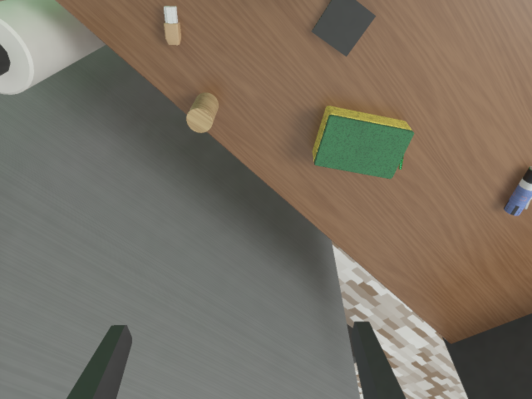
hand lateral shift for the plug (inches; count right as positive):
-3.4
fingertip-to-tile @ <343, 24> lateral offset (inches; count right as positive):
+3.7
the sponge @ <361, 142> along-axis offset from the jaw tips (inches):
11.4
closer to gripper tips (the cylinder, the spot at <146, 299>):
cylinder
